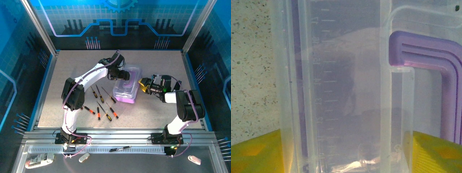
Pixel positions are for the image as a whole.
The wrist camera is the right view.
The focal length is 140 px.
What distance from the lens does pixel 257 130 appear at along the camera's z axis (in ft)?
0.577

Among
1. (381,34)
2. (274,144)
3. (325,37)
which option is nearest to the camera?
(274,144)

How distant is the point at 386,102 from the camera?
0.231 meters

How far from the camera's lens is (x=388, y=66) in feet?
0.736

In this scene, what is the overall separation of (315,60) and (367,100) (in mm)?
99

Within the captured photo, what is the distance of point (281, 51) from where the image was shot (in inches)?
7.00

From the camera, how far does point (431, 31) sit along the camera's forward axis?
0.247 metres

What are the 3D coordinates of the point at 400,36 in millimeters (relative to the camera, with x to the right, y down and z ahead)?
(81, -75, 210)

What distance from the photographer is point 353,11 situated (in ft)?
0.648

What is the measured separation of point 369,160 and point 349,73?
0.148 meters

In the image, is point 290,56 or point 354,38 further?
point 354,38

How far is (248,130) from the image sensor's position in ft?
0.566

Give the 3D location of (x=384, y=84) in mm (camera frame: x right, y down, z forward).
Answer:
(61, -3, 226)

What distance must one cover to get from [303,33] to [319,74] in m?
0.058

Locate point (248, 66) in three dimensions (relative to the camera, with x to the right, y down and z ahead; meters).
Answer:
(-0.116, -0.024, 0.166)

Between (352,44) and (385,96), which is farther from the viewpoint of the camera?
(385,96)

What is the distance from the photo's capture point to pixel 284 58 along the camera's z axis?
7.08 inches

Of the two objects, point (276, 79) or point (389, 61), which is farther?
point (389, 61)

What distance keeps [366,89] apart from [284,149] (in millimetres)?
153

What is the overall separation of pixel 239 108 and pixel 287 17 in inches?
4.94

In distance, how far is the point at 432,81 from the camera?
25.1cm

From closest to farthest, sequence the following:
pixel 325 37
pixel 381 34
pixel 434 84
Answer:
pixel 325 37
pixel 381 34
pixel 434 84

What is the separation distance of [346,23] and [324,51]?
0.169 ft
